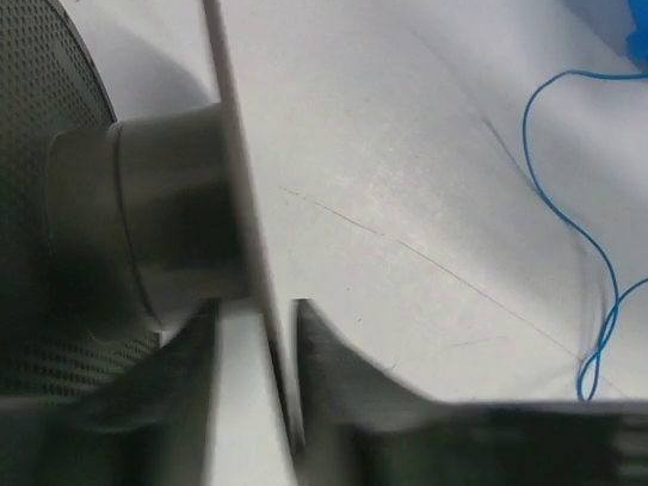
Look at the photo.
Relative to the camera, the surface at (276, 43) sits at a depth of 296 mm.
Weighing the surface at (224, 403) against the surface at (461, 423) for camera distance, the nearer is the surface at (461, 423).
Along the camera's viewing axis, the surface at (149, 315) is 167 mm out.
